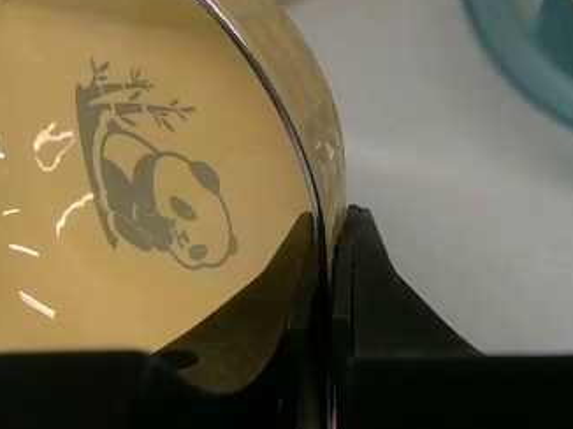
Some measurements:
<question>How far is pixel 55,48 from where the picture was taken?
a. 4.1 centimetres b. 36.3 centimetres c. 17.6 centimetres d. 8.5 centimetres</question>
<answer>c. 17.6 centimetres</answer>
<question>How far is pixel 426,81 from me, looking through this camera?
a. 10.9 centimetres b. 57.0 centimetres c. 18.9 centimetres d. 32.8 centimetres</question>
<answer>d. 32.8 centimetres</answer>
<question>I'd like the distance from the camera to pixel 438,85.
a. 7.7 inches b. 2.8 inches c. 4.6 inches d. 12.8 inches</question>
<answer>d. 12.8 inches</answer>
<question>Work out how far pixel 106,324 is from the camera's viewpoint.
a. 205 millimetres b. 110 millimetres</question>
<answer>a. 205 millimetres</answer>
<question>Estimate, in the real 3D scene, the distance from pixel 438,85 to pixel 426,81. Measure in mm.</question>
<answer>7 millimetres</answer>
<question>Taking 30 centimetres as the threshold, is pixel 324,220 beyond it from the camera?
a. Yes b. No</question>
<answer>b. No</answer>
